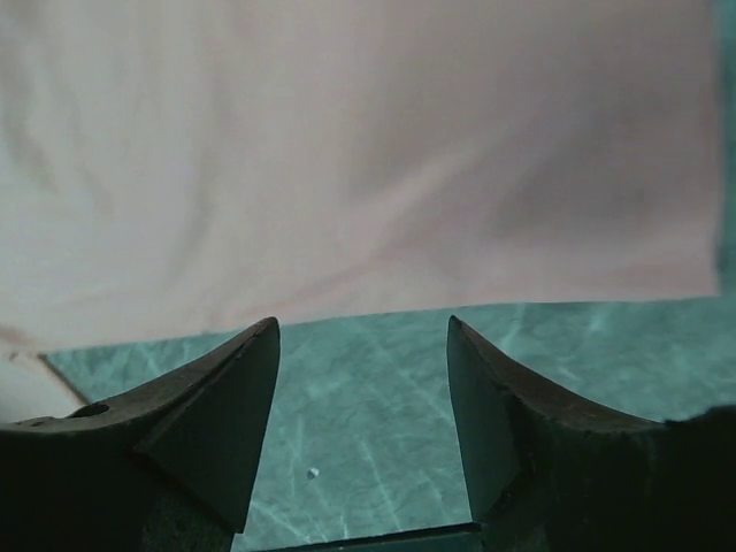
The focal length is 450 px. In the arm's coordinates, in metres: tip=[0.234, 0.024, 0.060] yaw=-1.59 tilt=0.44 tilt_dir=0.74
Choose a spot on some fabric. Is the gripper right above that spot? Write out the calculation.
Fabric: pixel (221, 163)
Going straight down, the gripper lands at: (403, 255)
Error right in the image: about -0.081 m
Error up in the image: about 0.032 m
Image right, in the arm's axes = (cos(yaw), sin(yaw)) = (cos(-1.59), sin(-1.59)) = (-0.019, -1.000)
Image up, in the arm's axes = (-sin(yaw), cos(yaw)) = (1.000, -0.019)
Move = error right * image right + error up * image up = -0.081 * (-0.019, -1.000) + 0.032 * (1.000, -0.019) = (0.034, 0.080) m
Target = tip + move = (0.234, 0.024) + (0.034, 0.080) = (0.268, 0.104) m
Length of the move = sqrt(0.034^2 + 0.080^2) = 0.087 m
Lined up (within 0.02 m)? 0.087 >= 0.02, so no
